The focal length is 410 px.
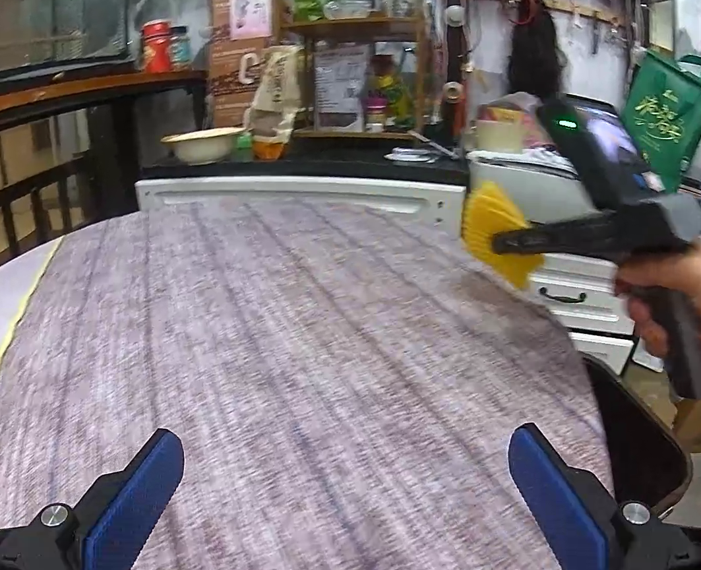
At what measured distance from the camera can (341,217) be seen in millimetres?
595

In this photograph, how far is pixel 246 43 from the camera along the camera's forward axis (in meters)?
0.965

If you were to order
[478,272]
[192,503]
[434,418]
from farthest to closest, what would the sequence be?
[478,272] → [434,418] → [192,503]

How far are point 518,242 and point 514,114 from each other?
0.703 metres

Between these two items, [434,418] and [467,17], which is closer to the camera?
[434,418]

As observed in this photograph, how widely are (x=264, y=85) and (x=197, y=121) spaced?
47.0 centimetres

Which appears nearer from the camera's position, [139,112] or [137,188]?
[137,188]

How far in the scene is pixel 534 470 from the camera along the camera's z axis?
0.298ft

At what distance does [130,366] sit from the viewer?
28.3 cm

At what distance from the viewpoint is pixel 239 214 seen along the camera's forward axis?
2.054ft

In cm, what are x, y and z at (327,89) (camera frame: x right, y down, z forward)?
(-5.7, -50.3, 95.4)

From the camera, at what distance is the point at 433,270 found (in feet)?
1.418

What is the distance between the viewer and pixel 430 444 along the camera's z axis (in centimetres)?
22.3

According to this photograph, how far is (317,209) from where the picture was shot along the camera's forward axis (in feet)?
2.074

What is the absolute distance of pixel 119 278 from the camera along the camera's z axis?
42.5 cm

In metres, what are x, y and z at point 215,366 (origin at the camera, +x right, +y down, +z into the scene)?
(-0.100, 0.060, 0.287)

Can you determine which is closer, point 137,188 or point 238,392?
point 238,392

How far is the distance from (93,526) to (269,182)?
83.8cm

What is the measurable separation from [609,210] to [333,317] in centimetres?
23.5

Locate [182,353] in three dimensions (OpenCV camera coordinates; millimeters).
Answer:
(-134, 53, 301)

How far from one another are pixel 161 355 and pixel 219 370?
0.187 ft

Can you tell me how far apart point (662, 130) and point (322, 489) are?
97.4cm

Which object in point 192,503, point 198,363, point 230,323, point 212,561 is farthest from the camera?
point 230,323
